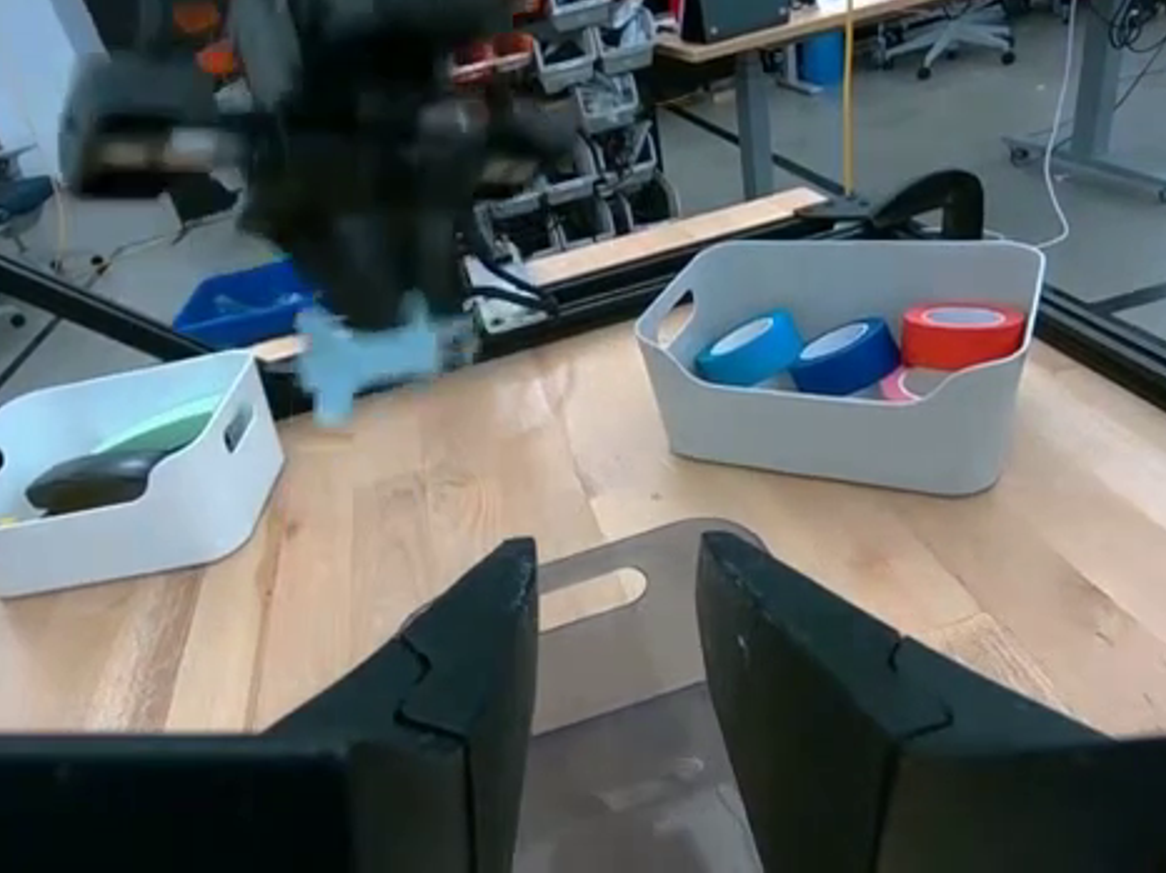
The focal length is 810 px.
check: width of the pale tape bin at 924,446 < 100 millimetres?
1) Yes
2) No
2
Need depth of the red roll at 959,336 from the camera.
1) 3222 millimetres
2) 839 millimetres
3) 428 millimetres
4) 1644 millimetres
3
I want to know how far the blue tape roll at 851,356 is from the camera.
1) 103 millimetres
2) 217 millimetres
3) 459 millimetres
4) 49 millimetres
3
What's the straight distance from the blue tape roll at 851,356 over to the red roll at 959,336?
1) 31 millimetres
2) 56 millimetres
2
